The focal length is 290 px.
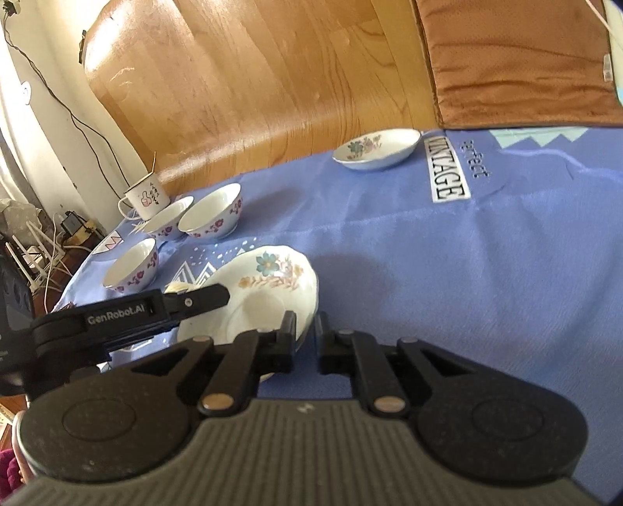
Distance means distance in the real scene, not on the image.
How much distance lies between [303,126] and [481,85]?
32.5 cm

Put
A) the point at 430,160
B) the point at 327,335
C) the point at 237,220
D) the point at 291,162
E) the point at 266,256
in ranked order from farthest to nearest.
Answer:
the point at 291,162 → the point at 237,220 → the point at 430,160 → the point at 266,256 → the point at 327,335

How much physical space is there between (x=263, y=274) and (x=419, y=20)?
0.43 m

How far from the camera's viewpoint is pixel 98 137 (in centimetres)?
67.2

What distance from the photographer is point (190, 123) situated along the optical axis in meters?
0.58

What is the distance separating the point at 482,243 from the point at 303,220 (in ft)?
0.58

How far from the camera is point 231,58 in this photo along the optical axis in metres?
0.45

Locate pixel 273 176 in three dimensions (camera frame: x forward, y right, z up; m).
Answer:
(0.447, -0.046, 0.116)

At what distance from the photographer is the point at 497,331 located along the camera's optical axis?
124 mm

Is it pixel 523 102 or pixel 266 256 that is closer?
pixel 266 256

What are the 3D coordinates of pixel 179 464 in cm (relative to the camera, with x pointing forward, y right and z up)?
(3.6, -2.1, -3.6)

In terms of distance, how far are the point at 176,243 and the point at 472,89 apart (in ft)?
1.68

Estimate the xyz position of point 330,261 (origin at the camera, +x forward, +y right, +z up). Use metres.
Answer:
(0.229, 0.022, -0.010)

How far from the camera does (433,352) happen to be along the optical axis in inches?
3.03

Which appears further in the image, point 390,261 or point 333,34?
point 333,34

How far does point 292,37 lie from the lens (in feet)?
1.29

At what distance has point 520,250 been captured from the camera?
0.15 metres

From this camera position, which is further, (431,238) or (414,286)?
(431,238)

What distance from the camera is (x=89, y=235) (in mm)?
668

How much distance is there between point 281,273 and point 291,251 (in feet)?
0.05

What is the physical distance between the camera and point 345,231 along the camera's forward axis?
0.823 feet

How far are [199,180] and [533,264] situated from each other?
0.64 metres

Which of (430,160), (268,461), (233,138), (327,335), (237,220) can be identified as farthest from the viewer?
(233,138)
